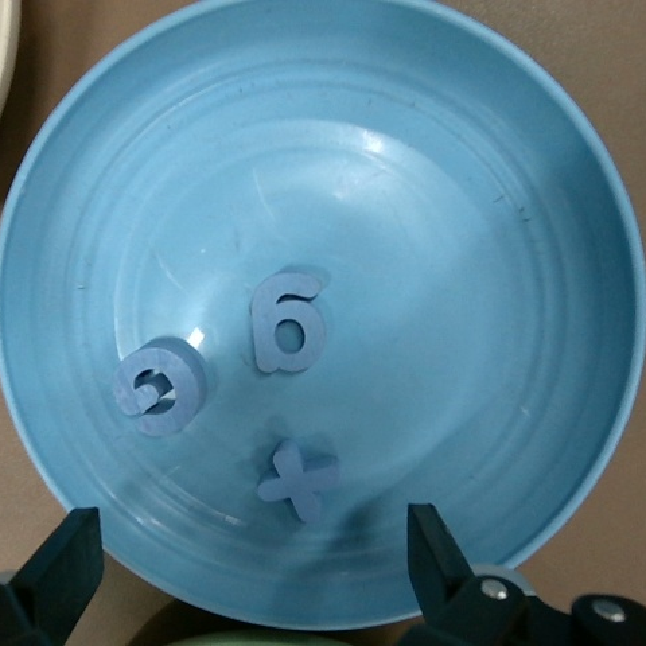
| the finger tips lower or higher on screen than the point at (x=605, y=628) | higher |
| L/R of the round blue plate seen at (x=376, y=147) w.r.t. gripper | right |
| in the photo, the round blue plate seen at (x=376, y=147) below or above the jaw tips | above |
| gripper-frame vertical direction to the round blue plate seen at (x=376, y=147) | up |
